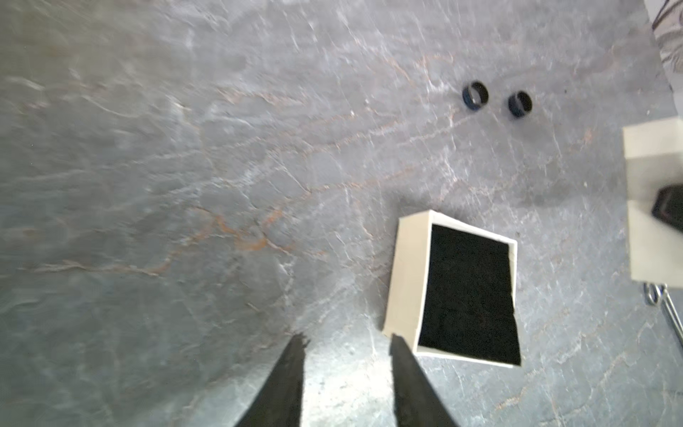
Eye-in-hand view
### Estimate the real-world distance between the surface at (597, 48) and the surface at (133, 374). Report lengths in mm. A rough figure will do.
525 mm

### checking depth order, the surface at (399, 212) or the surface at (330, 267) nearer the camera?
the surface at (330, 267)

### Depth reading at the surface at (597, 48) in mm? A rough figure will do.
301 mm

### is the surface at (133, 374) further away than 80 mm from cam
yes

